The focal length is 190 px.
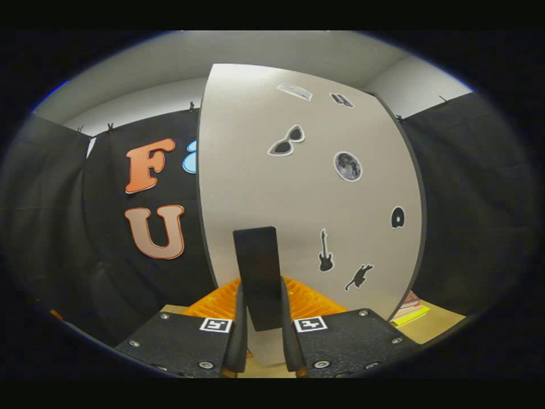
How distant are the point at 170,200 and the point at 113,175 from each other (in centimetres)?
40.8

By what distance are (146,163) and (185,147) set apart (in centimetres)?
21.6

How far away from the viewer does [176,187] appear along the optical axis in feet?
2.298

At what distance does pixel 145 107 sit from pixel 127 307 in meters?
1.982

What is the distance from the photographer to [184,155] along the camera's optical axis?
72.4cm

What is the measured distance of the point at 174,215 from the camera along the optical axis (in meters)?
0.691

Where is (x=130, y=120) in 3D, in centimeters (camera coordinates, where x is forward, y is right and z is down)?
(121.4, -141.5, -99.3)

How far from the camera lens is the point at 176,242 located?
0.695 metres

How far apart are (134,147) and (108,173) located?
8.55 inches

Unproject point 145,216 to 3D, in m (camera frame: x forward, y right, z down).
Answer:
(0.673, -0.580, 0.057)

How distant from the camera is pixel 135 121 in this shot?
0.724 metres

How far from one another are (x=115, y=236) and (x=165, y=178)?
0.440 metres

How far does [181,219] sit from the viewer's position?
2.278 feet

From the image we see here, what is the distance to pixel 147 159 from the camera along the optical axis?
69.3 centimetres

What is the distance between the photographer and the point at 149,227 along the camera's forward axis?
2.221ft

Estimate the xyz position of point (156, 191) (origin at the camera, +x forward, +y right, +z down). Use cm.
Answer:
(68.7, -51.6, -7.2)

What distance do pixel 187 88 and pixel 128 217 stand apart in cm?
164.1

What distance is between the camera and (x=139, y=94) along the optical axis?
1258mm
